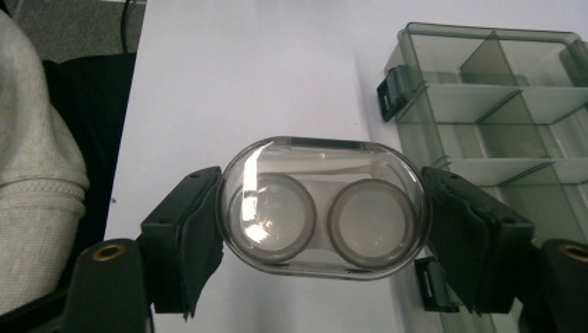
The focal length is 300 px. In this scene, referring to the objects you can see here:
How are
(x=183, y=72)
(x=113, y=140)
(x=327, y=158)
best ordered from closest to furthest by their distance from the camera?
(x=327, y=158) < (x=183, y=72) < (x=113, y=140)

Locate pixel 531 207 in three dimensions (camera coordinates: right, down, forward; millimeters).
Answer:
(139, 24, 174)

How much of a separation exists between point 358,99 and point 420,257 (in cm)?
11.3

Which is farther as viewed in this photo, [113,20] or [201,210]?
[113,20]

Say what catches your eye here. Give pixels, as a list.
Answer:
- clear oval capsule (322, 207)

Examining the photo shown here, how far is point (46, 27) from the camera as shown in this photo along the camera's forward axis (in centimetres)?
96.5

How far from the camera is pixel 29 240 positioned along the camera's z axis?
0.17m

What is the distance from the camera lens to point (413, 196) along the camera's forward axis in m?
0.09

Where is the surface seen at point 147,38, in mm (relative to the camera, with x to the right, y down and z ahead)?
(-104, -91, 213)

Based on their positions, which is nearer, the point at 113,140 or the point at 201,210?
the point at 201,210

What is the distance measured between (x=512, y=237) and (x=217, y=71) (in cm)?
19.5

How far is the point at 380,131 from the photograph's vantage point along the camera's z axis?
20.7 cm

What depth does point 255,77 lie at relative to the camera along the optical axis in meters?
0.21

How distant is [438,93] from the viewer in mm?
181

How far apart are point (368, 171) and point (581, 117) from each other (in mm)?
223

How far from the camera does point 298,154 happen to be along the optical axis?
0.09m

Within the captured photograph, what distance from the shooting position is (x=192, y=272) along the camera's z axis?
0.229ft

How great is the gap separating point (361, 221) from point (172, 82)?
170 millimetres
